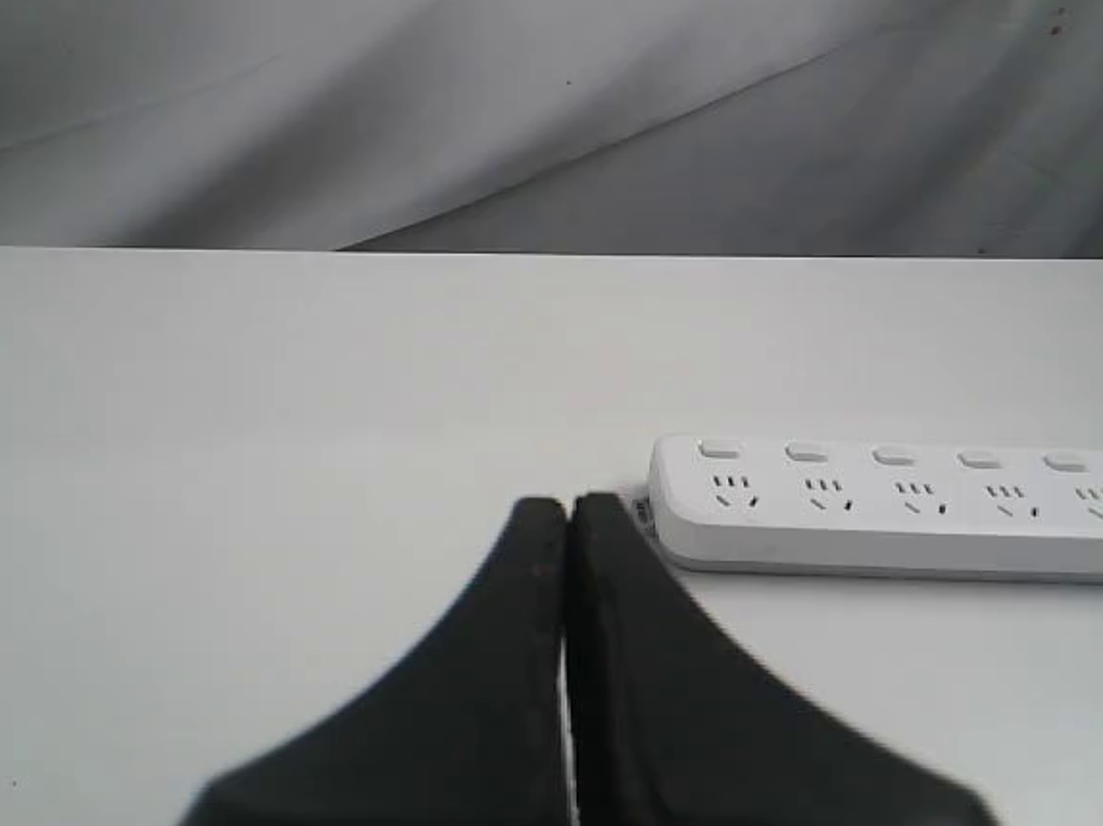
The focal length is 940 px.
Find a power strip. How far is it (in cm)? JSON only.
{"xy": [915, 502], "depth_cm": 39.9}
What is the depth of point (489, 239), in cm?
97.8
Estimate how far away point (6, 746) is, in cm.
31.2
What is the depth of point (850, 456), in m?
0.420
